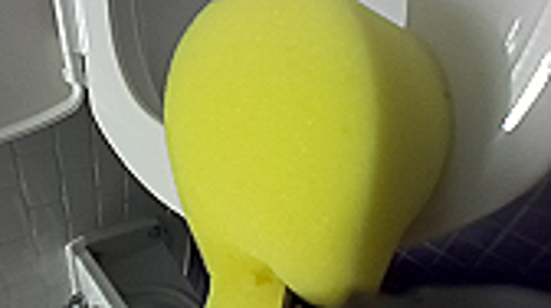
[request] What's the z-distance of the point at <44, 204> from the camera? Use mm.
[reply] 690 millimetres.
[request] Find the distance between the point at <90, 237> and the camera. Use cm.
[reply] 82.4 centimetres.
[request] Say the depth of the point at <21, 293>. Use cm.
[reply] 76.2 centimetres.
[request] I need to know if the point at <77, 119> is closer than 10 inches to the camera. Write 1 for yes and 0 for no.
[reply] 0
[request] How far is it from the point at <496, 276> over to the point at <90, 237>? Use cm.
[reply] 96.7 centimetres.
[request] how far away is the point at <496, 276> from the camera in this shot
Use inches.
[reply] 19.1 inches.
